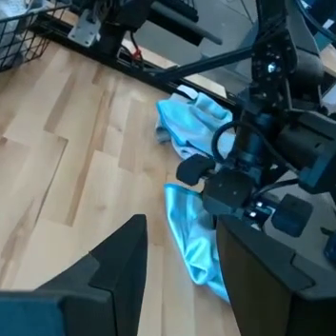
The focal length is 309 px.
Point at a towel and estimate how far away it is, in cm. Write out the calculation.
Location: (190, 238)
Edges: (176, 185), (220, 298)
Apparent size = √((220 - 176)² + (298 - 185)²) = 121 px
Physical size ≈ 17.8 cm
Distance from the camera = focal length × physical size / apparent size = 309 × 17.8 / 121 = 45.5 cm
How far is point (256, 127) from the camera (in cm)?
37.3
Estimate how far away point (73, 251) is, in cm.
37.8
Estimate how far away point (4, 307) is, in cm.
3.5
